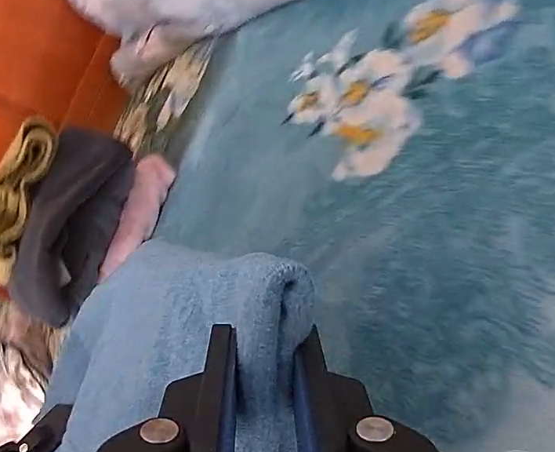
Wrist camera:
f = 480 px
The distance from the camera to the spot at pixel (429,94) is 10.5 inches.
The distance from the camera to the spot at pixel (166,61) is 32.8 inches.
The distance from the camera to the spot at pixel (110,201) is 21.3 inches.
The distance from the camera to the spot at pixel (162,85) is 32.9 inches.
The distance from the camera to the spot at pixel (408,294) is 9.0 inches.
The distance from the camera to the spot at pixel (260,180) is 16.0 inches.
